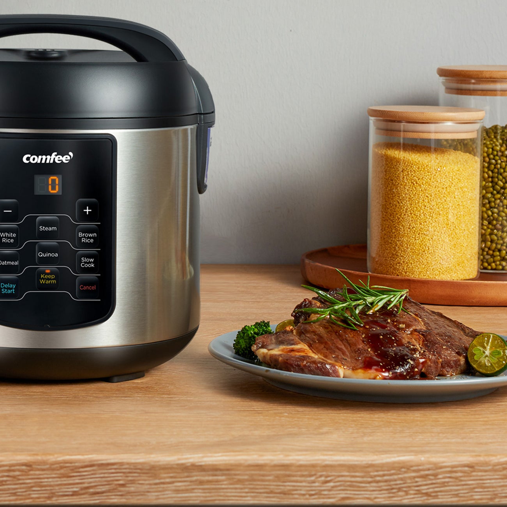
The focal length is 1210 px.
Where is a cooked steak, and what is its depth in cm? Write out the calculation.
Position in the image: (371, 345)
Edge pixels: (252, 347), (478, 332)
Size in pixels = √((478 − 252)² + (347 − 332)²) = 226 px
Physical size ≈ 16.3 cm
Depth = focal length × physical size / size in pixels = 1210 × 16.3 / 226 = 87.3 cm
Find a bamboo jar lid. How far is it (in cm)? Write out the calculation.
Position in the image: (425, 114)
Edge pixels: (368, 111), (485, 114)
Size in pixels = √((485 − 368)² + (114 − 111)²) = 117 px
Physical size ≈ 11.4 cm
Depth = focal length × physical size / size in pixels = 1210 × 11.4 / 117 = 117.9 cm
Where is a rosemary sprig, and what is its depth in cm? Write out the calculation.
Position in the image: (355, 302)
Edge pixels: (299, 311), (406, 293)
Size in pixels = √((406 − 299)² + (311 − 293)²) = 109 px
Physical size ≈ 8.3 cm
Depth = focal length × physical size / size in pixels = 1210 × 8.3 / 109 = 92.1 cm
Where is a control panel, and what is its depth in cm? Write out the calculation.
Position in the image: (47, 229)
Edge pixels: (45, 329), (48, 134)
Size in pixels = √((48 − 45)² + (329 − 134)²) = 195 px
Physical size ≈ 13.8 cm
Depth = focal length × physical size / size in pixels = 1210 × 13.8 / 195 = 85.6 cm
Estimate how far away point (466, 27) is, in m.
1.352
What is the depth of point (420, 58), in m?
1.352
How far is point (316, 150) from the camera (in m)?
1.359
